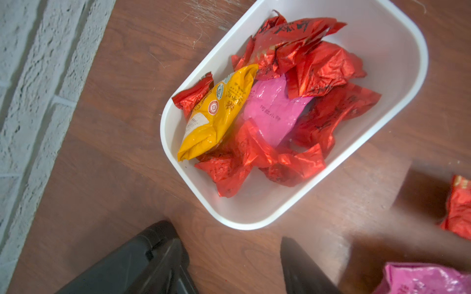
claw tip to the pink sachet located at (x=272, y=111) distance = 0.14 m
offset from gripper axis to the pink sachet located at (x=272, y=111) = right by 0.05 m; up by 0.04 m
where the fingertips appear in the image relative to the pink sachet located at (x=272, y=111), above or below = below
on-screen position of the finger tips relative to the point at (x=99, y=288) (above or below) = above
